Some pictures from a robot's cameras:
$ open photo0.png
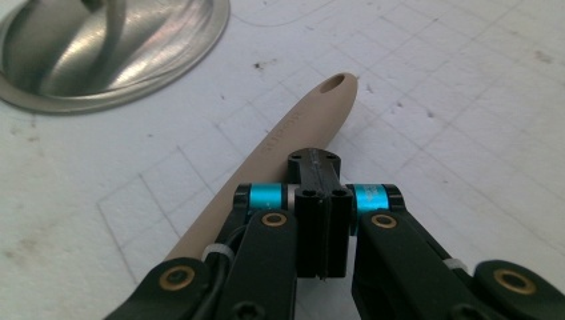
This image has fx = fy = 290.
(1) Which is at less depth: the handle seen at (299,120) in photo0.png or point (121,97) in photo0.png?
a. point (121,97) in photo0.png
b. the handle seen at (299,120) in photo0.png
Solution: b. the handle seen at (299,120) in photo0.png
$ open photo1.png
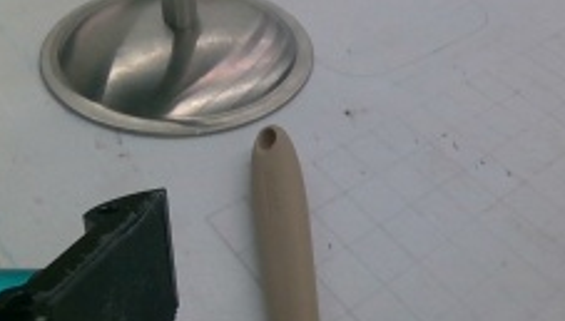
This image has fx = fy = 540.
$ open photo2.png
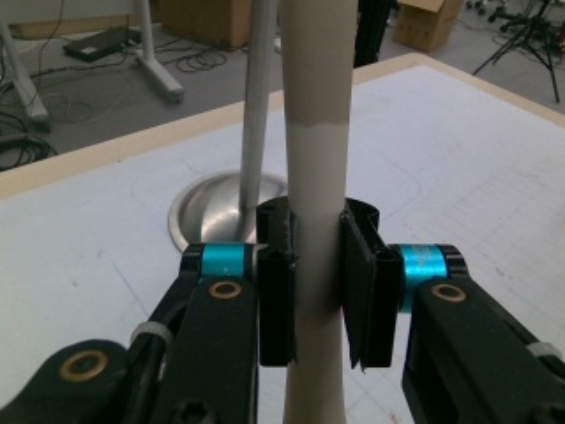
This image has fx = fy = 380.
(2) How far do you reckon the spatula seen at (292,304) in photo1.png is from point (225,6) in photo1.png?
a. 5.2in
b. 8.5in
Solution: b. 8.5in
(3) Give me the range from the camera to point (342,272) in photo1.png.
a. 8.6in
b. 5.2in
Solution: a. 8.6in
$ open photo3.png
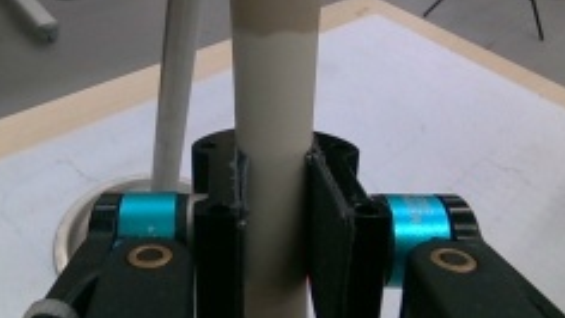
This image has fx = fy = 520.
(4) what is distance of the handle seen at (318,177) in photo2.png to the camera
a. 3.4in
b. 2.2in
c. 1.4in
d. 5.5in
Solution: a. 3.4in
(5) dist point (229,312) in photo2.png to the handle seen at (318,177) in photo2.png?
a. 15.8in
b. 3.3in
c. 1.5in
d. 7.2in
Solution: c. 1.5in
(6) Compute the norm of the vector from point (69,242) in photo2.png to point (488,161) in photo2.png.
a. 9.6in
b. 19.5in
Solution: b. 19.5in
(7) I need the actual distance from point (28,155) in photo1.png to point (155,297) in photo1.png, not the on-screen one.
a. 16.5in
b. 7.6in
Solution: b. 7.6in
